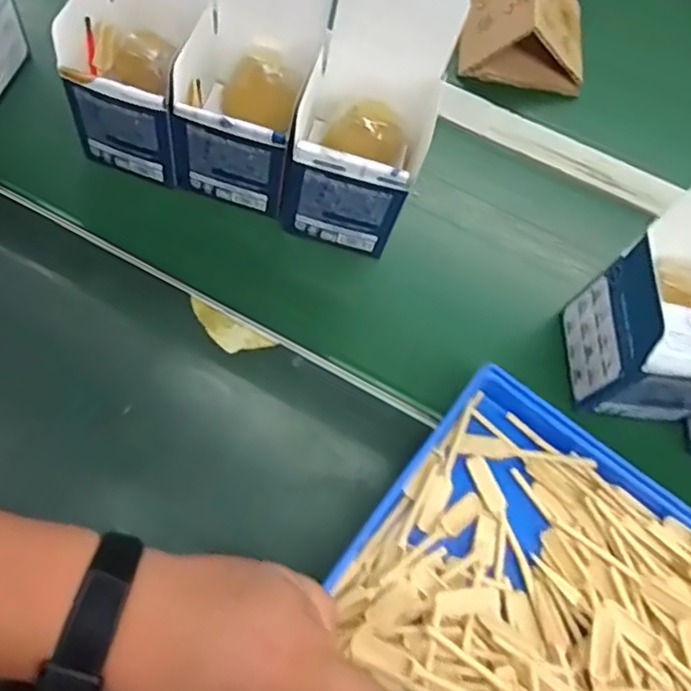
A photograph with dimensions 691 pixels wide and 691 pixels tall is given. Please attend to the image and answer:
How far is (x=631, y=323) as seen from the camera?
0.424 metres

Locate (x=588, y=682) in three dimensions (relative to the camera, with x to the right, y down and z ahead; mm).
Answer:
(132, 183, 406)

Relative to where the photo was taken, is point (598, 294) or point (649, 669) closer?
point (649, 669)

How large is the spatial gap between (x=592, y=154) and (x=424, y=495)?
336 millimetres

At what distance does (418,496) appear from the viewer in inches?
17.17

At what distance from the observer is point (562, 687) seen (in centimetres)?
39.4

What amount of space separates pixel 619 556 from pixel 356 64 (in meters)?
0.363

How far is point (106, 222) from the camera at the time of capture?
1.679 ft

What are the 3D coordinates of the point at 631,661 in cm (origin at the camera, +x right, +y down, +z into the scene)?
(15.7, 17.3, 41.2)

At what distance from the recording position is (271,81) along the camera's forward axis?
1.433 feet

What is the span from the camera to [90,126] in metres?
0.463

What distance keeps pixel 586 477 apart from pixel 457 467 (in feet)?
0.267

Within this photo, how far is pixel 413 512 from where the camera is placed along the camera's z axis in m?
0.434

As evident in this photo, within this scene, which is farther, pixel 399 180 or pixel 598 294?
pixel 598 294

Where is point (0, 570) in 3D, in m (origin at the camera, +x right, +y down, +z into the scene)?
(-0.156, 0.099, 0.296)

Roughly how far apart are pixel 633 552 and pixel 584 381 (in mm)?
111

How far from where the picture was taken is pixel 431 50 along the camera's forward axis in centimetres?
43.0

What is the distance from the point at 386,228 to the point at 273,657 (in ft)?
0.968

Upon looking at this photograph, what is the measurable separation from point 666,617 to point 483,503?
0.113 metres

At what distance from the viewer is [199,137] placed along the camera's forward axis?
442 mm
